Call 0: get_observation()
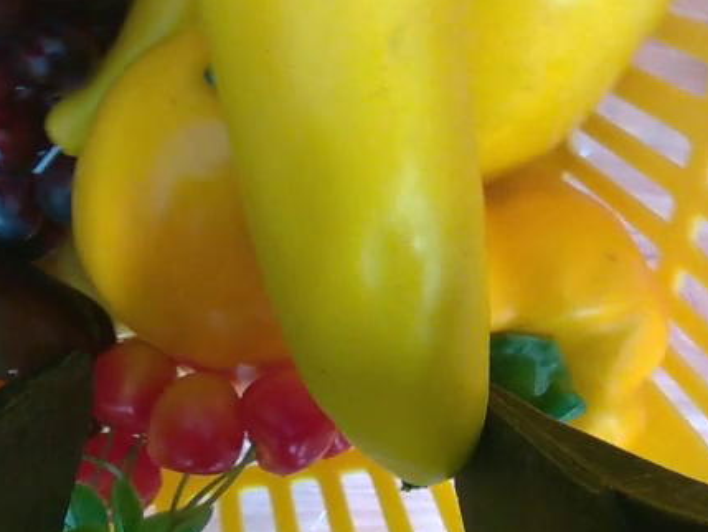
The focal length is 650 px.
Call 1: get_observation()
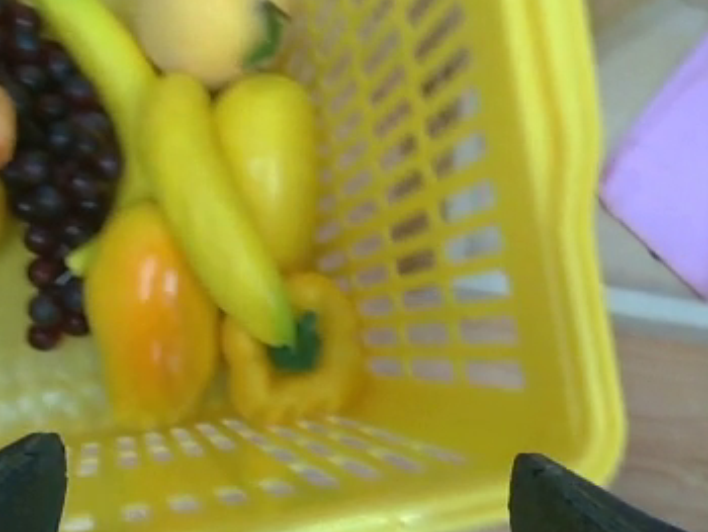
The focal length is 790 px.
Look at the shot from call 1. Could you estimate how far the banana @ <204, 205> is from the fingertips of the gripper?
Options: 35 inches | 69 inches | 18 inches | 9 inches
9 inches
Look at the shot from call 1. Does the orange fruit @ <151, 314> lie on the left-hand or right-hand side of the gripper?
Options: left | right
left
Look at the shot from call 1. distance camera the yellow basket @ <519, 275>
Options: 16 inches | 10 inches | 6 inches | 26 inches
10 inches
